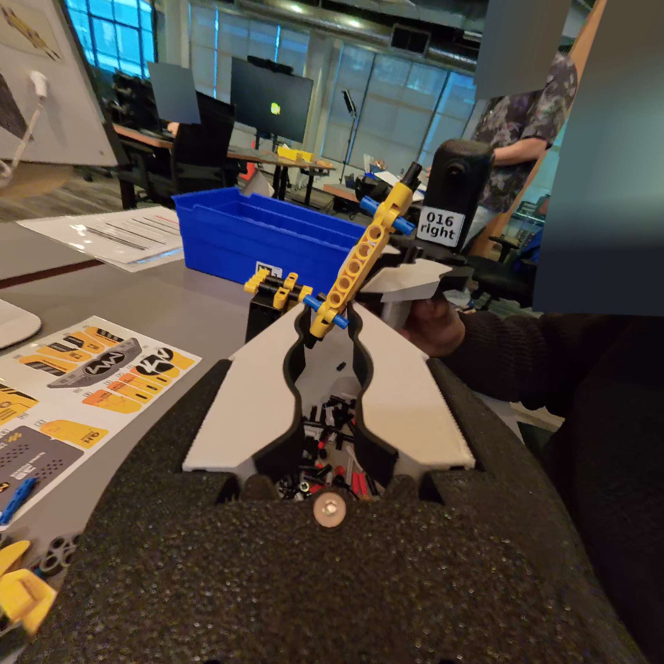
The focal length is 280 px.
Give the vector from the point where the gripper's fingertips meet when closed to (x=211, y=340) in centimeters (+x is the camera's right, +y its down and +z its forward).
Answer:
(-13.6, 2.4, 16.2)

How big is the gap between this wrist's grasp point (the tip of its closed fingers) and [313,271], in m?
0.269

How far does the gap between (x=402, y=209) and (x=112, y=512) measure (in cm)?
12.8

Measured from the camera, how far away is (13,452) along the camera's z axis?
6.99 inches

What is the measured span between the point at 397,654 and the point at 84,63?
421 millimetres

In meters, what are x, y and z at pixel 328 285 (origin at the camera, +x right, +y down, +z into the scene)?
(-0.005, -0.070, 0.421)

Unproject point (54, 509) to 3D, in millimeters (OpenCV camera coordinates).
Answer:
(-160, 102, 160)

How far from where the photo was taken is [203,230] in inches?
15.69

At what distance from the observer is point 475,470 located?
63mm

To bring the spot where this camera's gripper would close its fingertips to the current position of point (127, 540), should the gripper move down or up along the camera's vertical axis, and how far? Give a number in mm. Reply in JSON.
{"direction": "down", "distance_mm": 53}

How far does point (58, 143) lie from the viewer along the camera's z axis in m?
0.228

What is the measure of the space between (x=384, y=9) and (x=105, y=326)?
583.1 cm

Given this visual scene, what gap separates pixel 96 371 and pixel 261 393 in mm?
246

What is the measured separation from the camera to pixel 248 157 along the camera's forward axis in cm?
253.6

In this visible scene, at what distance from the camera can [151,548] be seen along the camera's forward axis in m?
0.047

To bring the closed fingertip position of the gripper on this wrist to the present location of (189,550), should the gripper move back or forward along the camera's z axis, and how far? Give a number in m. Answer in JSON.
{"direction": "back", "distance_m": 0.106}

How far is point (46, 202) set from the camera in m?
2.220

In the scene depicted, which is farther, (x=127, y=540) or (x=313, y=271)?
(x=313, y=271)

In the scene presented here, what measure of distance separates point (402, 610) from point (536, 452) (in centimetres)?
45.0

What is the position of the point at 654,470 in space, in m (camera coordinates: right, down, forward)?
(0.224, 0.097, 0.194)

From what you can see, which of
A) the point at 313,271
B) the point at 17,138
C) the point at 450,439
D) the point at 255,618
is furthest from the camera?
the point at 313,271

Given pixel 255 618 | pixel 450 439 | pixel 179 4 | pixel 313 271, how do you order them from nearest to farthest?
pixel 255 618
pixel 450 439
pixel 313 271
pixel 179 4

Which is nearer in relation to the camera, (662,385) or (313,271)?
(662,385)

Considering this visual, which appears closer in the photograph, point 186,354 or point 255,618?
point 255,618

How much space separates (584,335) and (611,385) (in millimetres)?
96

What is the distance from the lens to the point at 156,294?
0.361m

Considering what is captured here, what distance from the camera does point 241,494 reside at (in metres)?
0.064
